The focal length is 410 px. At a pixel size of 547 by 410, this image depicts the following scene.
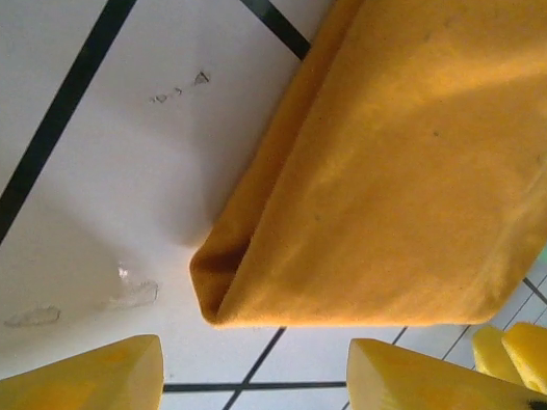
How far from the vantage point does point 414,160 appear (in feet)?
0.387

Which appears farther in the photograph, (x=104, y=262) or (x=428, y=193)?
(x=428, y=193)

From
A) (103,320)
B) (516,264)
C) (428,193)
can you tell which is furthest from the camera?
(516,264)

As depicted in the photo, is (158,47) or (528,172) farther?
(528,172)

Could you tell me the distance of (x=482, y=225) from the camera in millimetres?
158

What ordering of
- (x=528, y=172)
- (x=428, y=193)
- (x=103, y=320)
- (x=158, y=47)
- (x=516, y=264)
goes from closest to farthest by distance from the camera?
(x=158, y=47) → (x=103, y=320) → (x=428, y=193) → (x=528, y=172) → (x=516, y=264)

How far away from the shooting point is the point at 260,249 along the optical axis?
9.6cm

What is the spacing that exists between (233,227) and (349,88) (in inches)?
1.64

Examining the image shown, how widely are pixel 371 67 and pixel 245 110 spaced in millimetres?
29

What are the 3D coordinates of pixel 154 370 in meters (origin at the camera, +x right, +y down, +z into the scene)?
(-0.025, 0.035, 0.086)

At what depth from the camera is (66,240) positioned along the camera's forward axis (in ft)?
0.262

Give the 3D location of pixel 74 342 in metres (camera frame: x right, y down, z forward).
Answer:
(-0.047, 0.032, 0.093)

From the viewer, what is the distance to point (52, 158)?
0.071 m

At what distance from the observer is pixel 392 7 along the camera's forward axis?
0.088 m

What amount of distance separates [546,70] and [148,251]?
0.440 ft

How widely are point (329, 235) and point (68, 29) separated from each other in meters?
0.076

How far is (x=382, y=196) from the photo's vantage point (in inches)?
4.60

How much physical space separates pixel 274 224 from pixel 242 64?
0.036 meters

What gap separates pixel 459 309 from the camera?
0.610ft

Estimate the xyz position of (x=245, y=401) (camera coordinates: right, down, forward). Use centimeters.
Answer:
(-1.1, 7.5, 15.7)

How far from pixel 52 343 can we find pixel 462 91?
0.122 m

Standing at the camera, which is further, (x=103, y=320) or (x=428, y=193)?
(x=428, y=193)

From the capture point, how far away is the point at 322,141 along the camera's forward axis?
9.4cm
